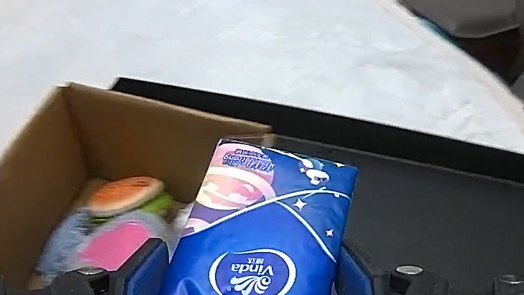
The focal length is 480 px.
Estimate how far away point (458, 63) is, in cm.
43.5
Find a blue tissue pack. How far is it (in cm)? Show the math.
Position in the image: (261, 246)
Opposite edges: (186, 227), (338, 266)
Span in pixels = sqrt((338 - 186)**2 + (266 - 227)**2) = 157 px
Physical span ~ 4.6 cm
Distance = focal length * physical span / span in pixels = 480 * 4.6 / 157 = 14.1 cm
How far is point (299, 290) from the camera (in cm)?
12.3
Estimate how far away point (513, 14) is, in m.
0.586
